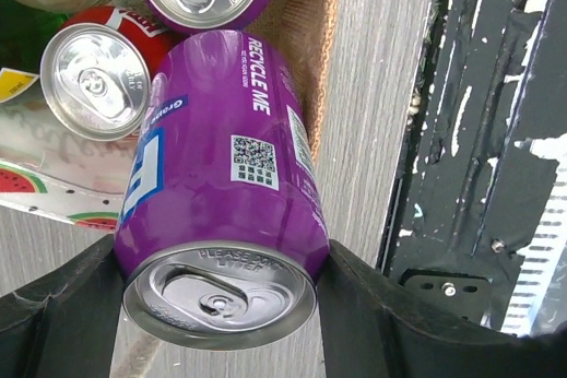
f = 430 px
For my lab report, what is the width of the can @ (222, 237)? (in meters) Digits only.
0.058
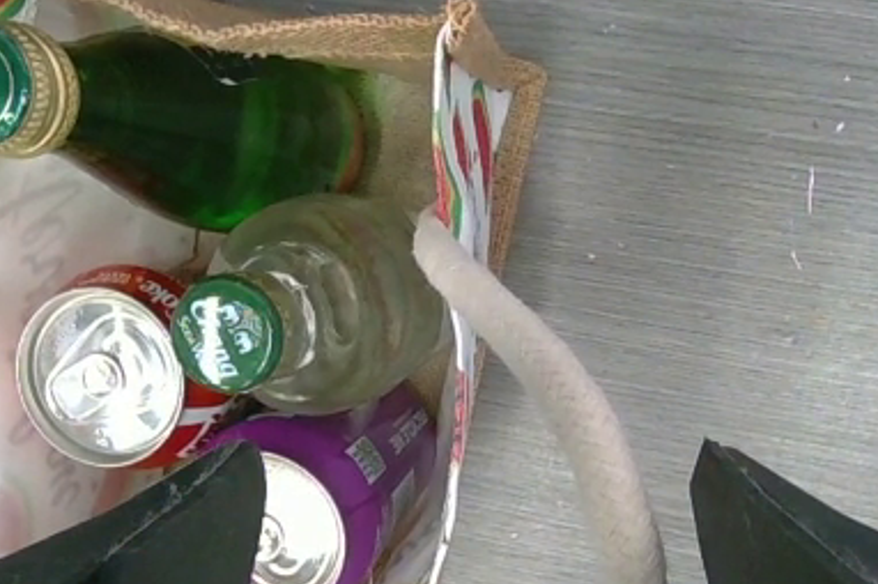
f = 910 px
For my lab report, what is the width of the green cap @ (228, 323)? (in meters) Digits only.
0.025
